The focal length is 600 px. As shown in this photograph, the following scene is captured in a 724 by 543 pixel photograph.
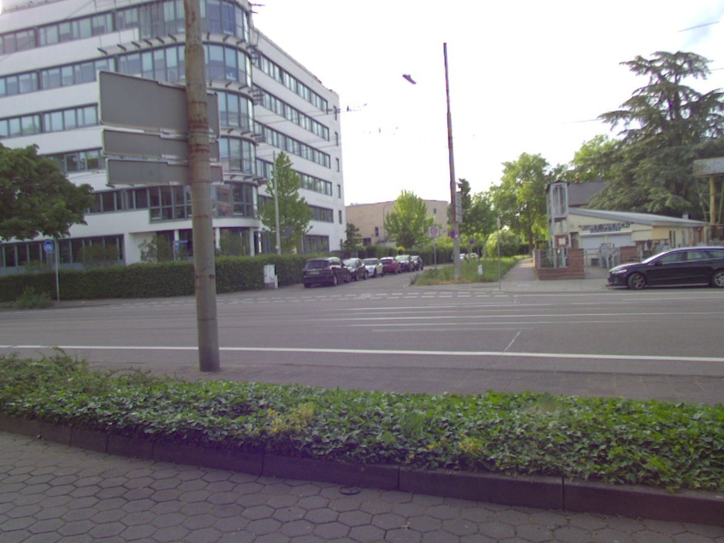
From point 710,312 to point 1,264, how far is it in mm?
47697

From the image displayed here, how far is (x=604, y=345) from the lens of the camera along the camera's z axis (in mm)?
10703

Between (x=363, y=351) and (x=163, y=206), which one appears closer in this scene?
(x=363, y=351)

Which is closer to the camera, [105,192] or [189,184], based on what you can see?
[189,184]

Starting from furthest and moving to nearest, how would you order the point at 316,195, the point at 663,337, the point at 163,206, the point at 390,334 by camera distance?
the point at 316,195 → the point at 163,206 → the point at 390,334 → the point at 663,337

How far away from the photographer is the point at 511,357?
1010 centimetres

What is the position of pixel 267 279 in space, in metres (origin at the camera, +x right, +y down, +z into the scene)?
(-5.44, 0.43, 33.96)

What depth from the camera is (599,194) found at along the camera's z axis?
254ft

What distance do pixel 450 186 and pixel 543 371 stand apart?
75.9ft

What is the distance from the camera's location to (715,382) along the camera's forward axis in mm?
7211

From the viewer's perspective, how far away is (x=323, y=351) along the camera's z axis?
11443 mm

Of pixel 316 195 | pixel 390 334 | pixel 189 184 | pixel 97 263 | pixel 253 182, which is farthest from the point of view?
pixel 316 195

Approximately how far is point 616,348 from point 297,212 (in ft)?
106

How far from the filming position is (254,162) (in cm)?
4443

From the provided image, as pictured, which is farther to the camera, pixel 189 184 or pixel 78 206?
pixel 78 206

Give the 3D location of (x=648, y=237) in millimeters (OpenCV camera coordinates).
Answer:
(19059, -2246, 41340)

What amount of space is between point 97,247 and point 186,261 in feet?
22.4

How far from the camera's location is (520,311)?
1666cm

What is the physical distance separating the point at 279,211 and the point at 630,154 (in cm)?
5120

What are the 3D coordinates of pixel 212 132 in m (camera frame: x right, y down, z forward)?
(-2.44, -2.19, 9.65)

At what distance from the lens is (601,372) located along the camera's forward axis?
8004 millimetres

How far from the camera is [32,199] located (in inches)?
1198

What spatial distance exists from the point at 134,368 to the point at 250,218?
33.3m
